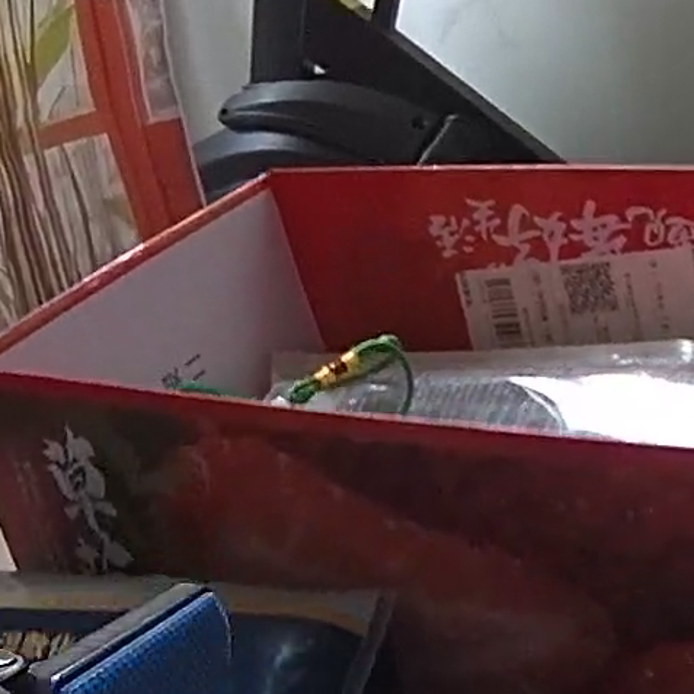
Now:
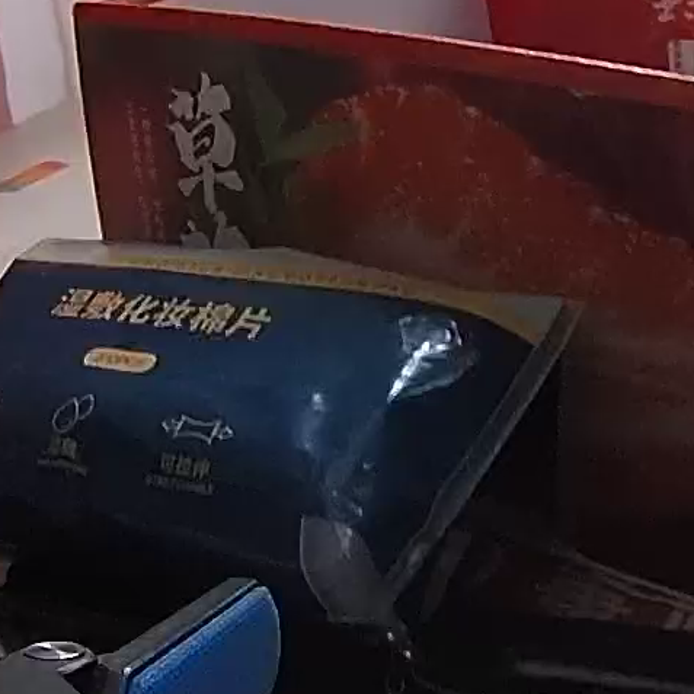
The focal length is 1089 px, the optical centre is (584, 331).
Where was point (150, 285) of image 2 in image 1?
[66, 624]
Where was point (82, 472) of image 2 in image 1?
out of view
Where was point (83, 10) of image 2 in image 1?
out of view
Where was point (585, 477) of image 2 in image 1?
out of view
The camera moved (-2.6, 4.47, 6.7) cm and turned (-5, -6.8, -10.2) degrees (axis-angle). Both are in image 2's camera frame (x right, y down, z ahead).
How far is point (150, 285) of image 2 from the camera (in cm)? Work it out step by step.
Match in image 1: (66, 624)
Lens distortion: too large to triangulate
Depth ≈ 23.2 cm
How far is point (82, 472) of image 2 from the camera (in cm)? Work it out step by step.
Match in image 1: out of view, so can't triangulate
Depth ≈ 19.8 cm
